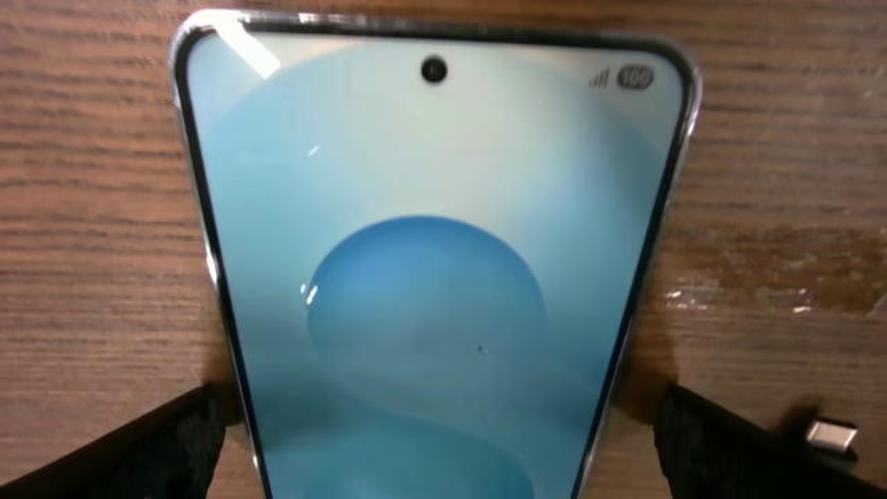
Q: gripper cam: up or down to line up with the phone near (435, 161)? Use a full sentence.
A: In my own camera frame, to point at the phone I have to go up.
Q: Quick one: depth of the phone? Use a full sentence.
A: The phone is at a depth of 6.9 centimeters.
